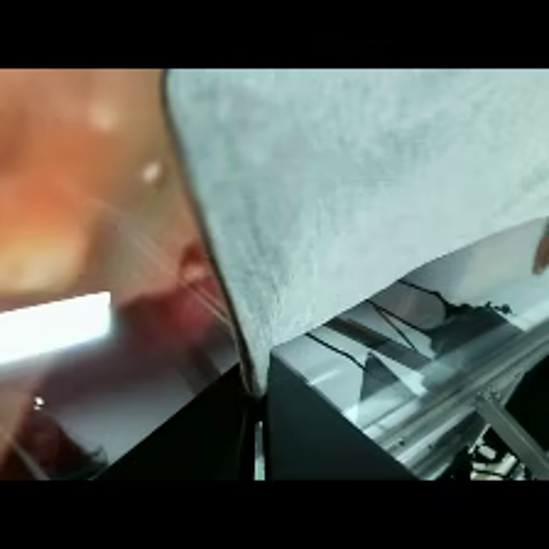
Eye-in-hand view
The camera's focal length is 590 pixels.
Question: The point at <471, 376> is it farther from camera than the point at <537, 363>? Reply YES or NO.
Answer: NO

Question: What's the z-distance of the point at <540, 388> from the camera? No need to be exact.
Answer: approximately 0.72 meters

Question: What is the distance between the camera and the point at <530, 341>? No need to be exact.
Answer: approximately 0.70 meters

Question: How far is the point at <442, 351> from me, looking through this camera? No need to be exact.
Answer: approximately 0.51 meters

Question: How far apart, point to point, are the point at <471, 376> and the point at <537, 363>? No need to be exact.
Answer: approximately 0.18 meters

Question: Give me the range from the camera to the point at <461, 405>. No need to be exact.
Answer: approximately 0.61 meters

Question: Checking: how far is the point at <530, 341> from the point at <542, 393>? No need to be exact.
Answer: approximately 0.07 meters

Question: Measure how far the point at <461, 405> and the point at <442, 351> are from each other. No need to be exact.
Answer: approximately 0.13 meters

